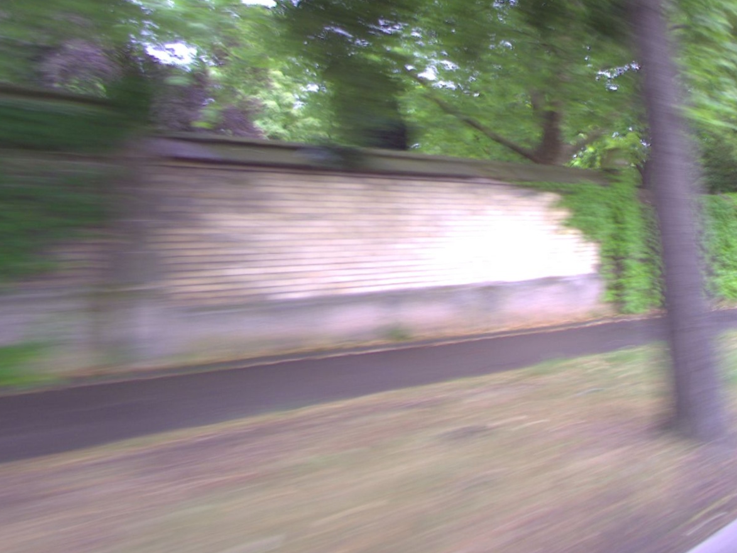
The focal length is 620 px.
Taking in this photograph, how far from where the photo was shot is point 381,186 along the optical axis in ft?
28.2

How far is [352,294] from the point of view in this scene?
330 inches

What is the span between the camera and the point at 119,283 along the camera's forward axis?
22.0ft

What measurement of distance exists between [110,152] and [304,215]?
227 centimetres

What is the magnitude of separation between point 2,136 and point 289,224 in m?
3.01

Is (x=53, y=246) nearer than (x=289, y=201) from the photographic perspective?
Yes

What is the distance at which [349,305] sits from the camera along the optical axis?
329 inches

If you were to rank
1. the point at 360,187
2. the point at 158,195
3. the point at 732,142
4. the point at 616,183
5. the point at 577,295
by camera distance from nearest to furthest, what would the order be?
the point at 158,195, the point at 360,187, the point at 577,295, the point at 732,142, the point at 616,183

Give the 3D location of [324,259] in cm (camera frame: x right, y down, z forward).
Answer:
(-54, -22, 819)

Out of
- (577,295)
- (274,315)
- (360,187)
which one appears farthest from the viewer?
(577,295)

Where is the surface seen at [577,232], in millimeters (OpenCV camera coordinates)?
(3835, -765, 11032)

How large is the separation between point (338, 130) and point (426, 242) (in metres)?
2.76

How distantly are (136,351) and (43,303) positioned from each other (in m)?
0.94

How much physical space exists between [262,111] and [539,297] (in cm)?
818

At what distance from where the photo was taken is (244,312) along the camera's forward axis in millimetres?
7524

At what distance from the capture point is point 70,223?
652 cm

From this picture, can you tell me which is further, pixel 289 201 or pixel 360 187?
pixel 360 187

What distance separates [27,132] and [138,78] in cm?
112

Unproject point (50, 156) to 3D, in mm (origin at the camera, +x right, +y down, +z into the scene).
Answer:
(-3020, -1124, 6392)

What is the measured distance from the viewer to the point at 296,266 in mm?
7948

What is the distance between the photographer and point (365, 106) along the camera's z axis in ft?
23.1

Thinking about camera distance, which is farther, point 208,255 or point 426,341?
point 426,341

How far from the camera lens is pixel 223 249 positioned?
746 cm
